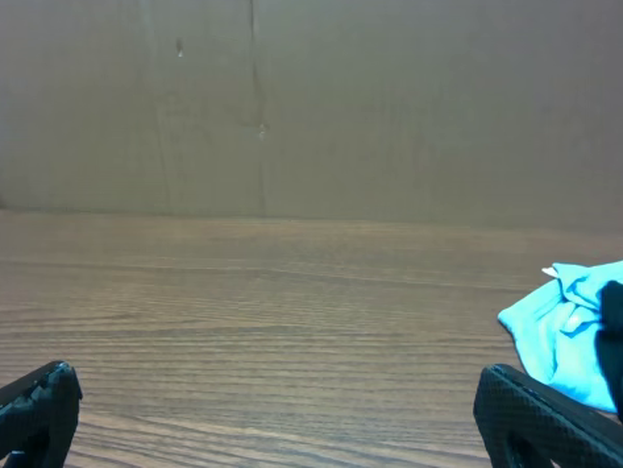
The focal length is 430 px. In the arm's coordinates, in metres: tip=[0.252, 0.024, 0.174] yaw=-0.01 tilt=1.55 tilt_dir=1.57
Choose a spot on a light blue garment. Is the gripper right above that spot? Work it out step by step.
Light blue garment: pixel (551, 322)
Spot straight below the gripper: below the image
Error right in the image ≈ 0.247 m
Error up in the image ≈ 0.251 m
Image right, in the arm's axes = (cos(yaw), sin(yaw)) = (cos(-0.01), sin(-0.01)) = (1.000, -0.010)
Image up, in the arm's axes = (-sin(yaw), cos(yaw)) = (0.010, 1.000)
Move = error right × image right + error up × image up = 0.247 × (1.000, -0.010) + 0.251 × (0.010, 1.000) = (0.250, 0.249) m
Goal = tip + move = (0.252, 0.024) + (0.250, 0.249) = (0.502, 0.273) m
Length of the move = √(0.250² + 0.249²) = 0.353 m
Lined up (within 0.02 m)? 0.353 ≥ 0.02, so no
